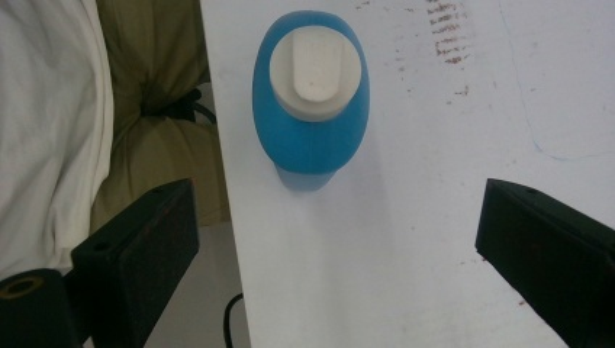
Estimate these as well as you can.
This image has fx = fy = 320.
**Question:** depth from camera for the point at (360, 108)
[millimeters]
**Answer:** 135 mm

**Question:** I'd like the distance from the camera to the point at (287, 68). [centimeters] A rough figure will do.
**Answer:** 11 cm

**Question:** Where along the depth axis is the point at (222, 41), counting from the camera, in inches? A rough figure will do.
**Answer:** 12 in

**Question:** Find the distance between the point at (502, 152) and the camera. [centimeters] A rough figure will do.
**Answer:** 31 cm

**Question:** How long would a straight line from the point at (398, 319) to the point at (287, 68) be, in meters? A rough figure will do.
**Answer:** 0.27 m

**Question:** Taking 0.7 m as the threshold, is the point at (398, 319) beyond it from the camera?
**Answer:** No

